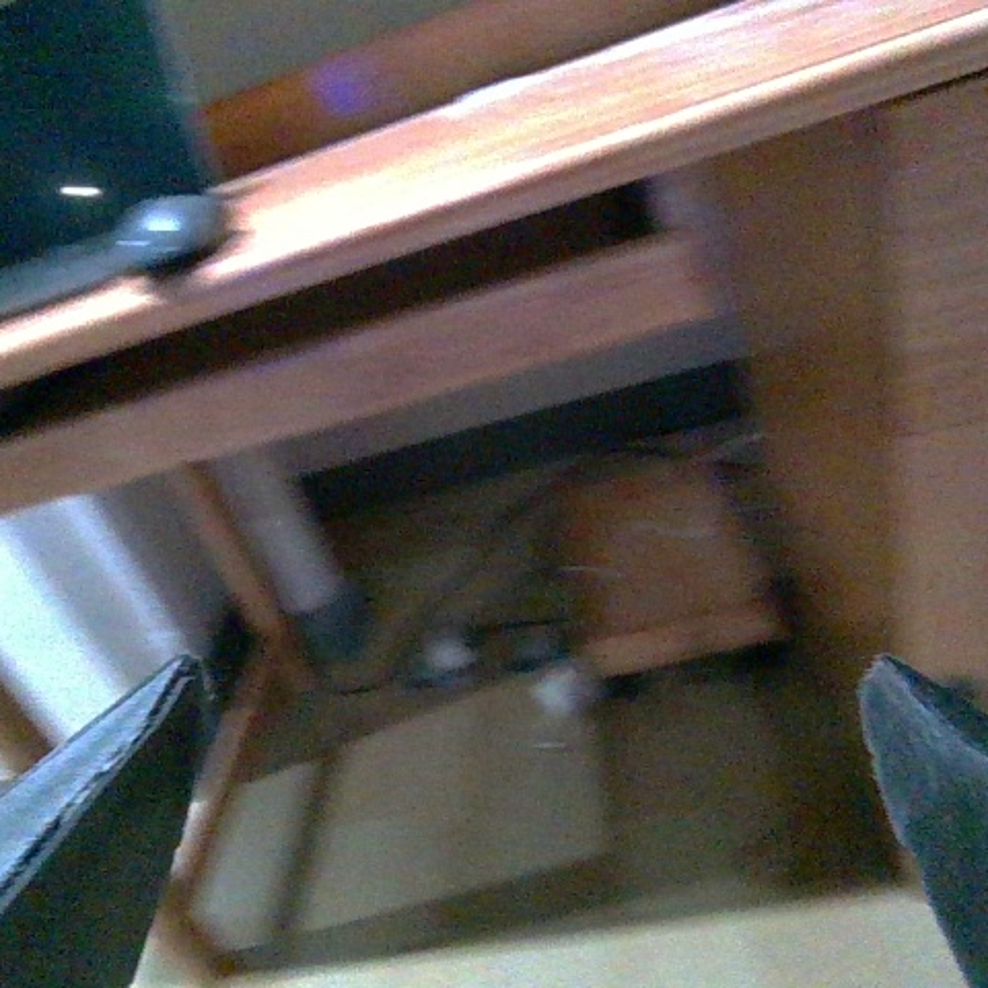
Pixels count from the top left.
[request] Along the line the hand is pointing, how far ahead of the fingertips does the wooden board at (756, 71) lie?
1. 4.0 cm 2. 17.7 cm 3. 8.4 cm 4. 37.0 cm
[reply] 4
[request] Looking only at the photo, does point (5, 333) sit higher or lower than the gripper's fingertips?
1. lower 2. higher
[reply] 2
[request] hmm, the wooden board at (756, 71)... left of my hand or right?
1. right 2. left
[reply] 1
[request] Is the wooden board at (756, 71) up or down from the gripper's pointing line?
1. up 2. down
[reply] 1
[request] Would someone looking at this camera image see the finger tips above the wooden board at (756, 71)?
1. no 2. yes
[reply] 1
